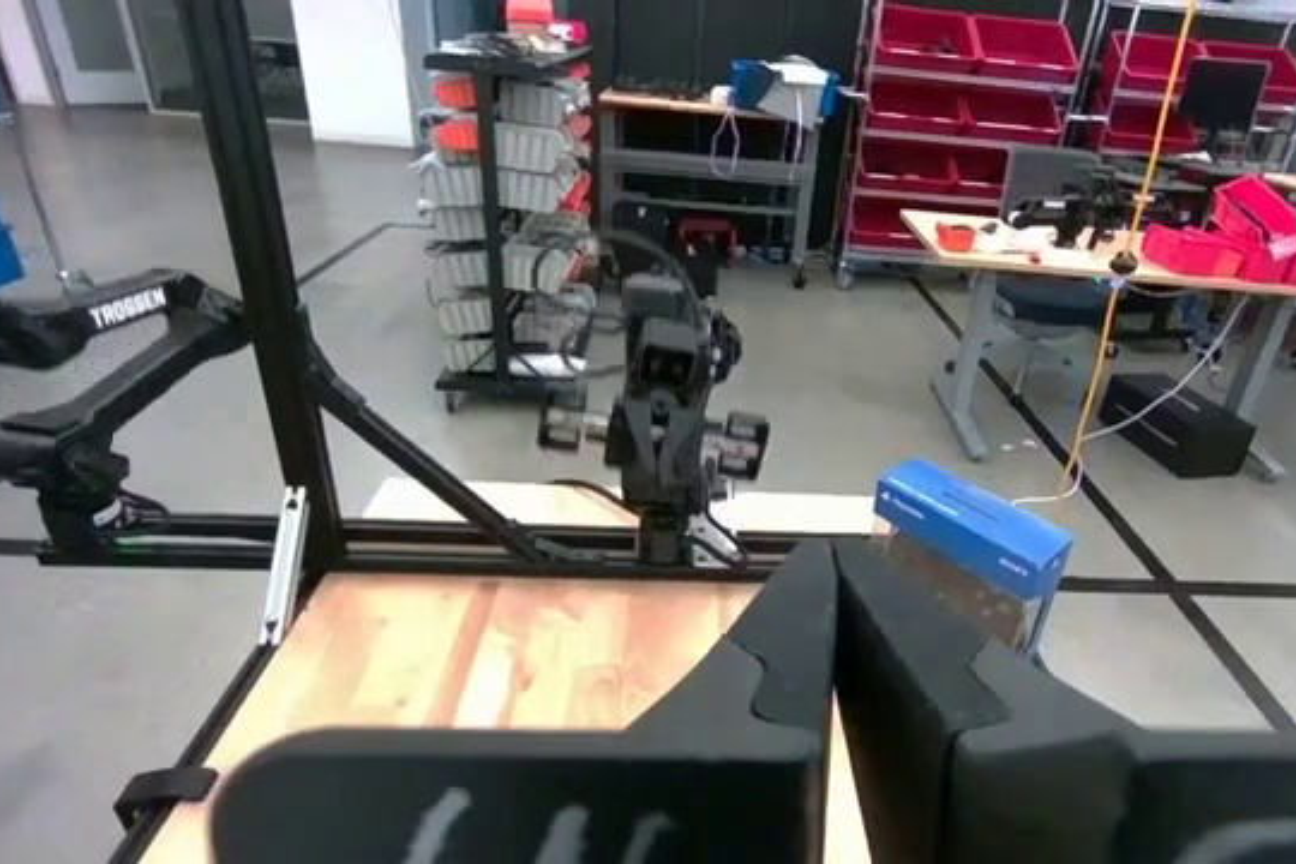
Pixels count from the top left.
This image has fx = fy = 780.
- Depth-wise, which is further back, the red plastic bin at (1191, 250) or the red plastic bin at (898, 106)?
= red plastic bin at (898, 106)
